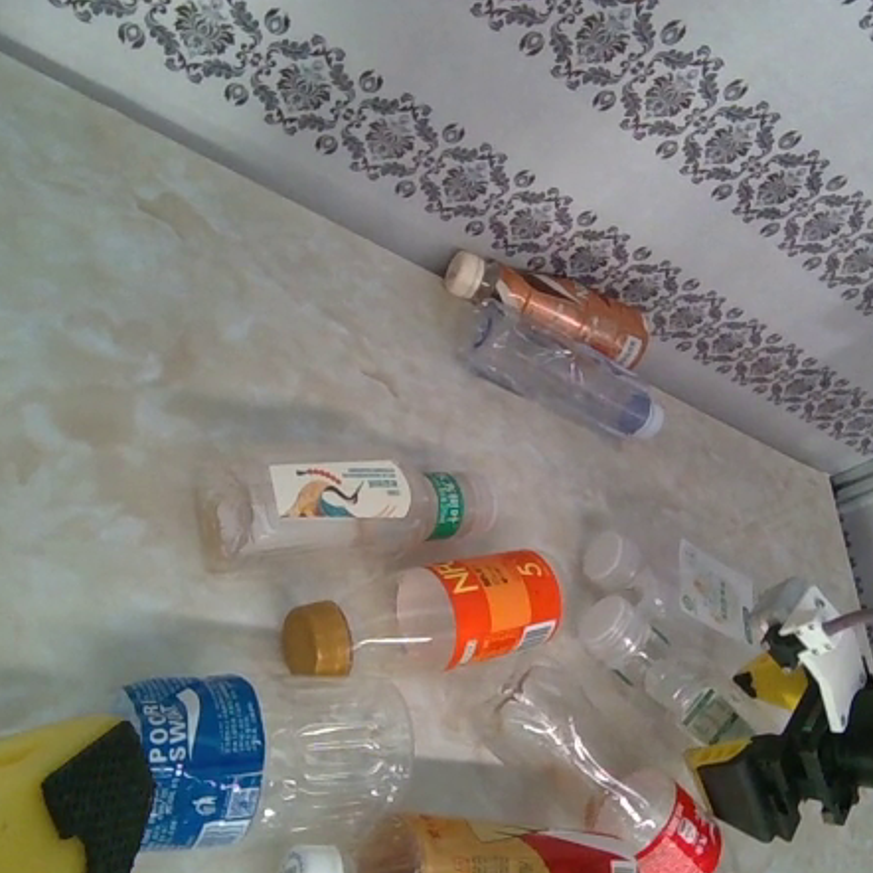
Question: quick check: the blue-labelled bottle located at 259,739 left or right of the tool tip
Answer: To reach the blue-labelled bottle located at 259,739, the hand has to go left.

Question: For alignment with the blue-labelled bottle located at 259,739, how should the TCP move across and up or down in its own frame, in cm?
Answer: The sideways and vertical offset from the gripper's axis to the blue-labelled bottle located at 259,739 is 10.7 cm to the left and 15.7 cm down.

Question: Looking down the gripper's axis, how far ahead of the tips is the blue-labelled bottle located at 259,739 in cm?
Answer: The forward distance from the fingertips along the gripper's pointing direction to the blue-labelled bottle located at 259,739 is 16.1 cm.

